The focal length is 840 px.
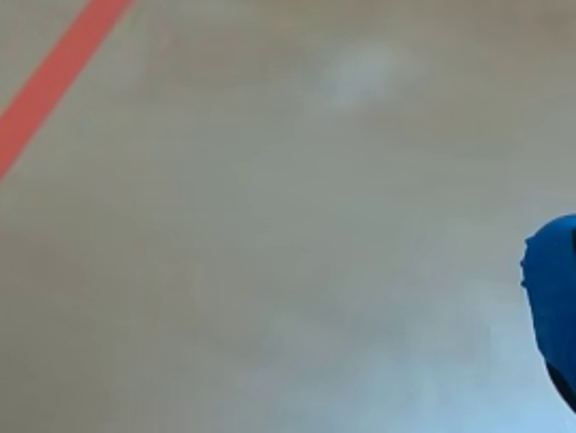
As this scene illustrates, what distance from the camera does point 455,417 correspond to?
1.073 feet

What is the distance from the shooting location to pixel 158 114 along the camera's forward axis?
1.307 feet

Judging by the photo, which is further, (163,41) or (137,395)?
(163,41)

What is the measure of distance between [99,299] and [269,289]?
0.070m

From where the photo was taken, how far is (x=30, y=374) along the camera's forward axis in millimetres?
317

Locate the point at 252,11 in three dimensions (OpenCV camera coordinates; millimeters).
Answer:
(-19, -109, 445)

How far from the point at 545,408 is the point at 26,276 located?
0.710ft

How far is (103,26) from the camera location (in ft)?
1.407

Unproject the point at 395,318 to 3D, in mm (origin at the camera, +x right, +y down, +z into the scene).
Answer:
(45, 43, 349)

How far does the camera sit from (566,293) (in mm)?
106

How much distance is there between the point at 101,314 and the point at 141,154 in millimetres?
84

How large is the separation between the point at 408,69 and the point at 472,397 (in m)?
0.179

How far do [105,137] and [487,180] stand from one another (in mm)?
180

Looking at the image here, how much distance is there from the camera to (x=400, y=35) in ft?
1.461

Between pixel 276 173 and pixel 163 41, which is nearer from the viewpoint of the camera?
pixel 276 173

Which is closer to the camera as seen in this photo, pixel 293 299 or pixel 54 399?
pixel 54 399

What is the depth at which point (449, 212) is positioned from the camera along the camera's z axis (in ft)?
1.255

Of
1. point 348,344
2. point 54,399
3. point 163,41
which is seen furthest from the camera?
point 163,41

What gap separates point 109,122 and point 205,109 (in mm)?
46

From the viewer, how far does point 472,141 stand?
408 mm

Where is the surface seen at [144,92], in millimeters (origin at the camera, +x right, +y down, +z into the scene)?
(-70, -60, 405)

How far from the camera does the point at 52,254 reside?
0.349 meters

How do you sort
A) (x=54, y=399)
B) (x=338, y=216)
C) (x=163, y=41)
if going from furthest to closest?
(x=163, y=41) > (x=338, y=216) > (x=54, y=399)
